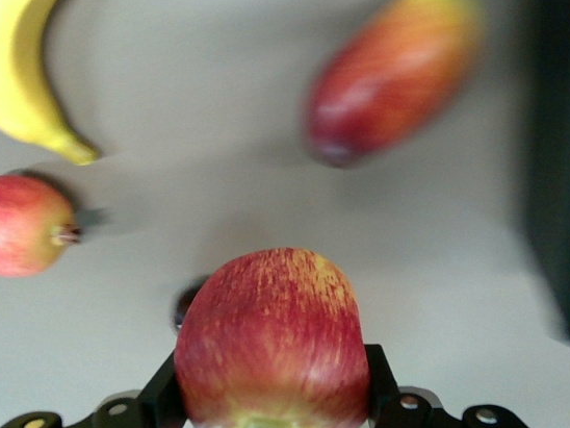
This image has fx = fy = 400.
Is it the case that point (543, 235) is closer to the camera than point (336, 388)?
[a] No
[b] Yes
a
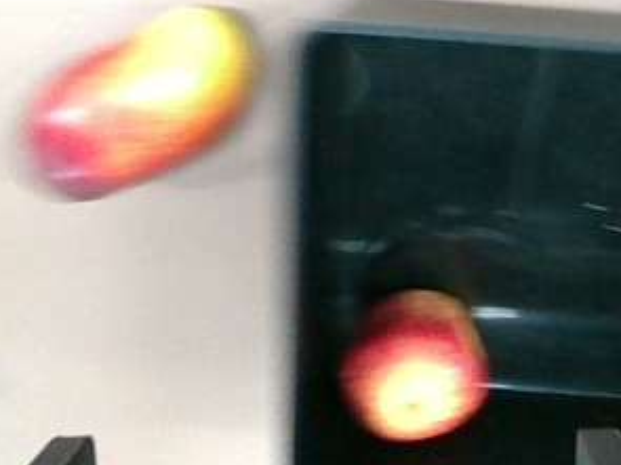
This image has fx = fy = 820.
Is it the case that point (19, 102) is closer to the camera than point (304, 104)?
[a] Yes
[b] No
b
